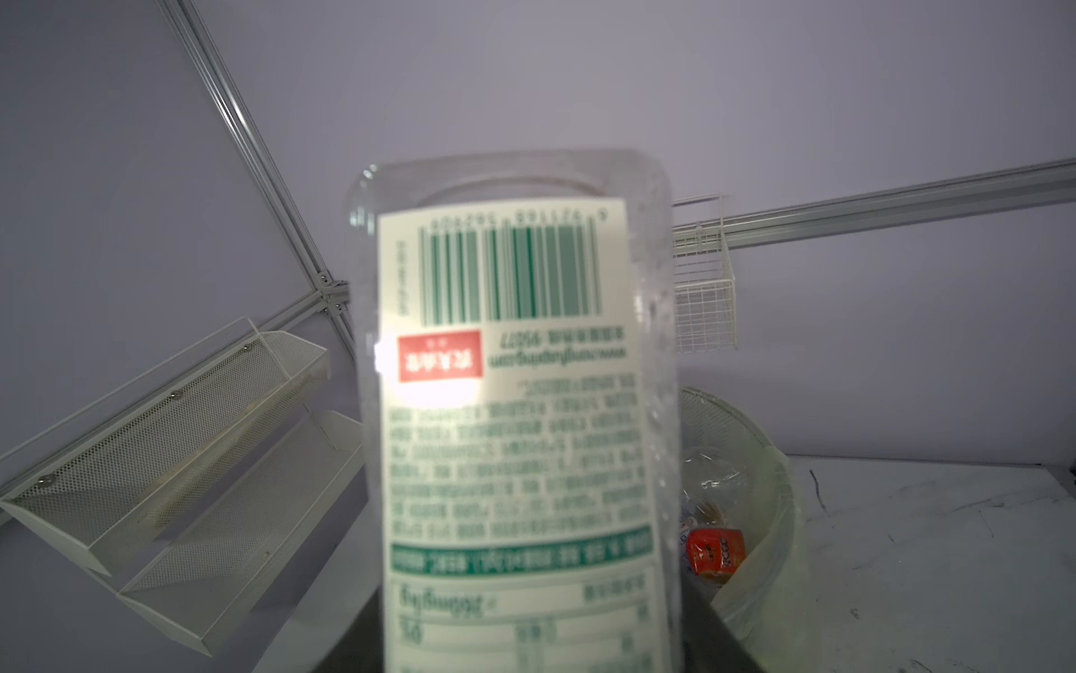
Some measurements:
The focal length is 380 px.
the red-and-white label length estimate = 12 mm
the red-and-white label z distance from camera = 56 mm
